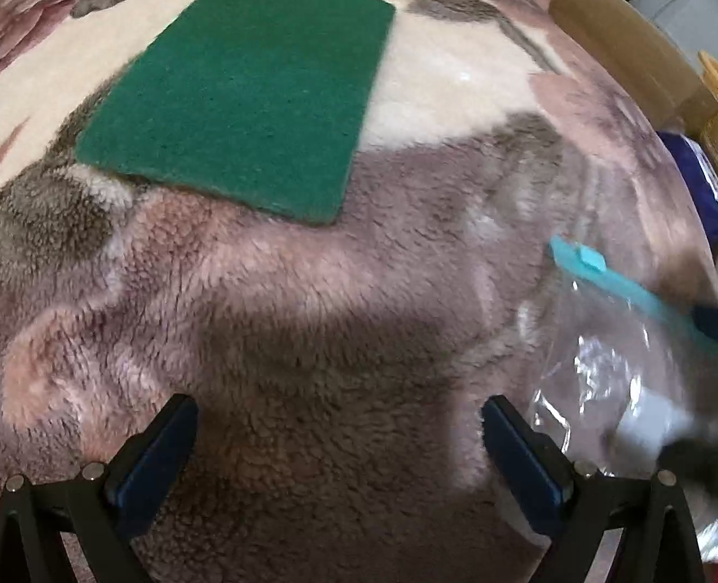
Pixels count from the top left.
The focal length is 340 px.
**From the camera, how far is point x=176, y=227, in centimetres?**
The z-distance from the camera to point x=176, y=227 is 9 centimetres.

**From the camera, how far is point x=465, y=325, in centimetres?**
The z-distance from the camera to point x=465, y=325 is 10 centimetres.

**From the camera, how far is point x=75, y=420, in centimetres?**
The z-distance from the camera to point x=75, y=420 is 7 centimetres.

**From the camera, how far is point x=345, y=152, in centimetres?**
The z-distance from the camera to point x=345, y=152 is 11 centimetres.

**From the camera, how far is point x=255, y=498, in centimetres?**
The z-distance from the camera to point x=255, y=498 is 8 centimetres.

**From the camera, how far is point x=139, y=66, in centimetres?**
The z-distance from the camera to point x=139, y=66 is 9 centimetres.

